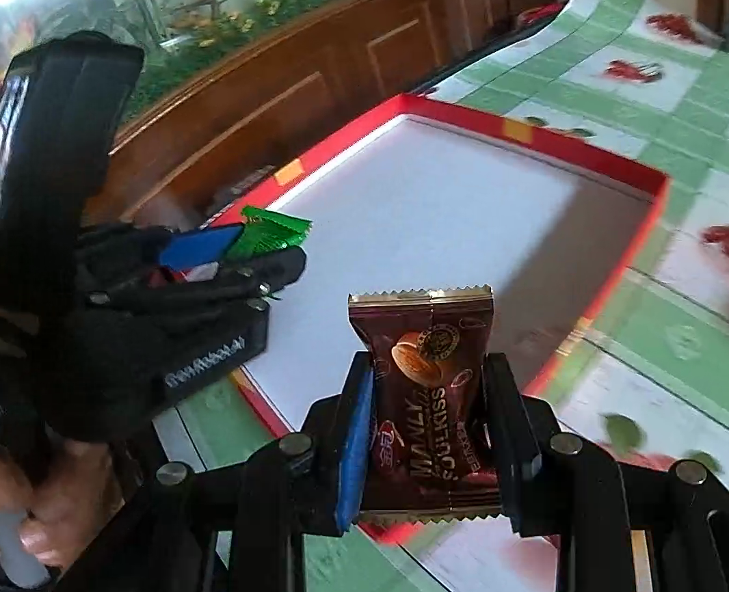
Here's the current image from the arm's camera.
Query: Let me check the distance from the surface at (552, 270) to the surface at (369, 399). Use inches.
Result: 7 in
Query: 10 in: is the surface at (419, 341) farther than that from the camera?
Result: no
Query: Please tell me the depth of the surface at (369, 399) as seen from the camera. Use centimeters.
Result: 10 cm
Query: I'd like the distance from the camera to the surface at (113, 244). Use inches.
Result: 6 in
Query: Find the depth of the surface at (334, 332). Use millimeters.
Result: 249 mm
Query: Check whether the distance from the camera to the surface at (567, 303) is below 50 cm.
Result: yes
